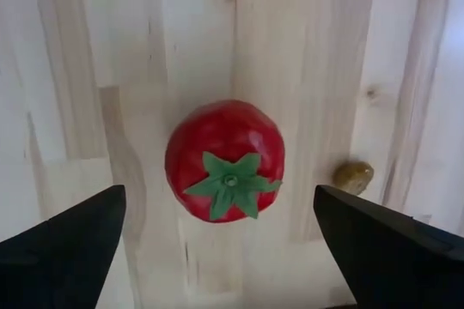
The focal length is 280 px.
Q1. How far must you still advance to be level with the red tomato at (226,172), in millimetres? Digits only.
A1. 29

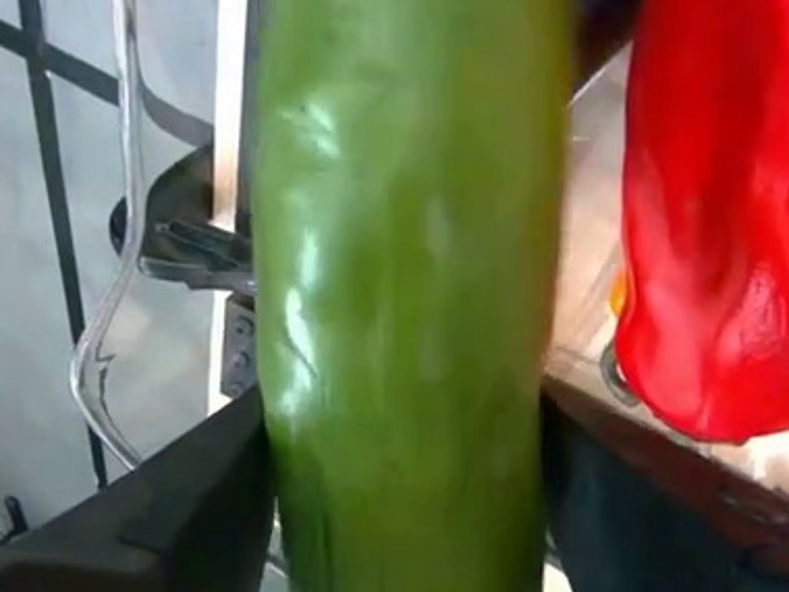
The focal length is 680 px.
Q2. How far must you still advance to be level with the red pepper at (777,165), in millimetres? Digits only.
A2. 7

